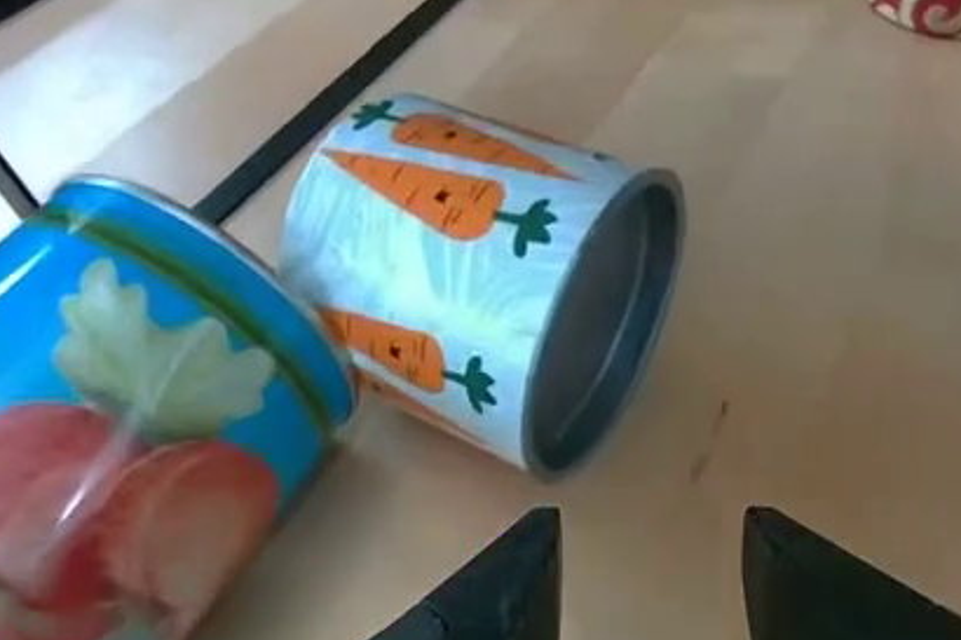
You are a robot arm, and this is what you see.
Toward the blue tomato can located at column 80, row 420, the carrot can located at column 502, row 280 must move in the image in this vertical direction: down.
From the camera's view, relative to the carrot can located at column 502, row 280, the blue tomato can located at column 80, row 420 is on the left.
